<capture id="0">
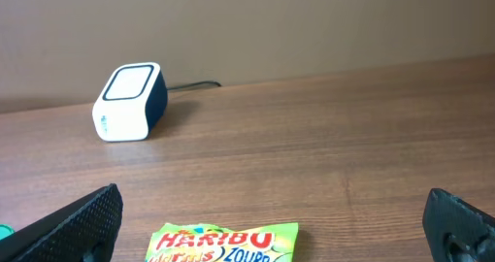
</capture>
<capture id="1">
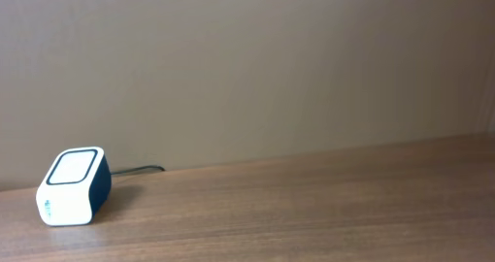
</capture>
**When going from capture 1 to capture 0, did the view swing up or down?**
Down.

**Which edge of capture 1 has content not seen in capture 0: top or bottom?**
Top.

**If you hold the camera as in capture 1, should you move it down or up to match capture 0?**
Down.

